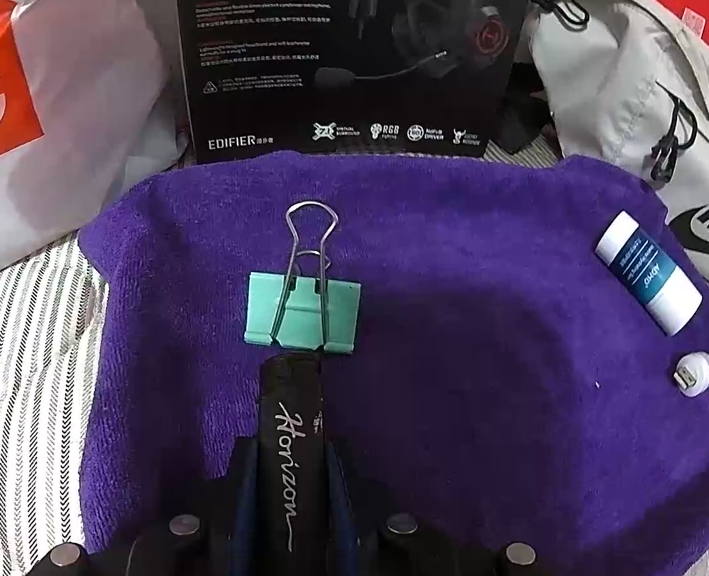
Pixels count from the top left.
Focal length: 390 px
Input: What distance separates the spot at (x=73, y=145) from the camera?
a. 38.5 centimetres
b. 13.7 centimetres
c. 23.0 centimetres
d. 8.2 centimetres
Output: b. 13.7 centimetres
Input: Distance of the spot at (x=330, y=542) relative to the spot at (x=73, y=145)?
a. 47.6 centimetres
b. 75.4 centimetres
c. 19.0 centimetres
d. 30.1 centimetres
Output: c. 19.0 centimetres
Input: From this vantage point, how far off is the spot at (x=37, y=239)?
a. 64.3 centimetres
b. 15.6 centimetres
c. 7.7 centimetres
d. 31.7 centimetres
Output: b. 15.6 centimetres
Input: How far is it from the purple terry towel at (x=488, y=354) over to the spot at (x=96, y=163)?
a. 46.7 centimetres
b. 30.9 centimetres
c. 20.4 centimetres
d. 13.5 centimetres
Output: c. 20.4 centimetres
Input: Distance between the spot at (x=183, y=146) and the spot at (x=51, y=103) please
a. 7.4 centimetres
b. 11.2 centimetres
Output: b. 11.2 centimetres
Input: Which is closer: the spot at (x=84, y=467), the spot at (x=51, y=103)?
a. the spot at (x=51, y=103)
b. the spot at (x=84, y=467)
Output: b. the spot at (x=84, y=467)
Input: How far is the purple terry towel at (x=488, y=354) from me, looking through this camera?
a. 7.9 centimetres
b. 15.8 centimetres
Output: b. 15.8 centimetres
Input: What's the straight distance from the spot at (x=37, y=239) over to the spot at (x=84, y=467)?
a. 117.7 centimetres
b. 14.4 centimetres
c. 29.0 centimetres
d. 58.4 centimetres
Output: b. 14.4 centimetres
